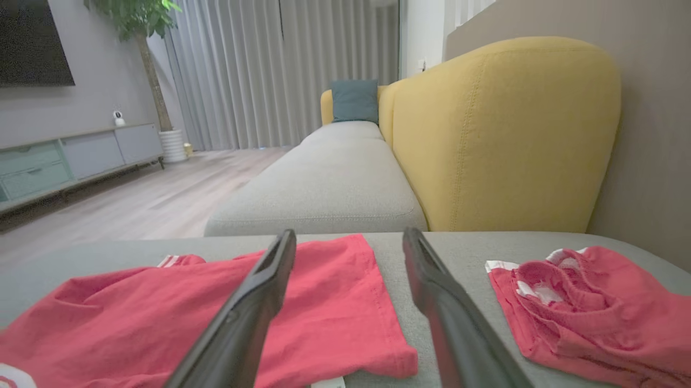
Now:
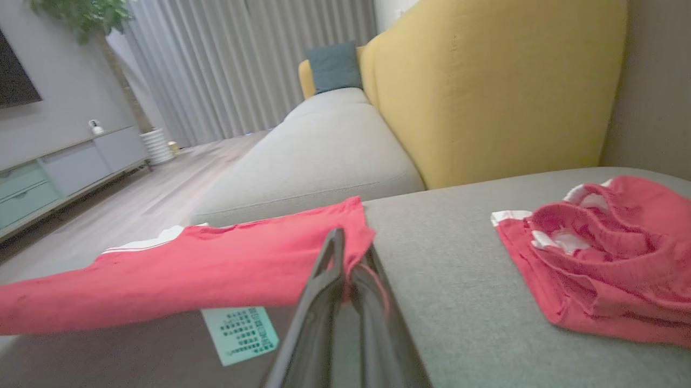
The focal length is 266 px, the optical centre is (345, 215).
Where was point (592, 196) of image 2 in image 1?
[569, 259]
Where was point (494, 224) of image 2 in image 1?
[487, 271]
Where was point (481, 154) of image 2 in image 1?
[482, 207]
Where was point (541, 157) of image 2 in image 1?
[535, 217]
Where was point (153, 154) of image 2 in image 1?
[167, 152]
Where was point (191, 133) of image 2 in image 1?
[208, 138]
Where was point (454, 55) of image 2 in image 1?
[469, 120]
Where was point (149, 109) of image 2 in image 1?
[172, 109]
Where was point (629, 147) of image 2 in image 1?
[614, 220]
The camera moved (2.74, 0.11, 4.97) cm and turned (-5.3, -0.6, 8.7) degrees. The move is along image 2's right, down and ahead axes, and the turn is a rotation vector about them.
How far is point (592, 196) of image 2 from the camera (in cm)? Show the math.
In image 1: (569, 259)
Lens distortion: too large to triangulate
Depth ≈ 21.9 cm
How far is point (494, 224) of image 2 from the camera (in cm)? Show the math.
In image 1: (487, 271)
Lens distortion: small
Without the rotation = (487, 271) rotated by (5.3, 0.6, -8.7) degrees = (494, 224)
Disparity in x = 494 − 494 = 0 px, too small to triangulate
Depth ≈ 27.5 cm
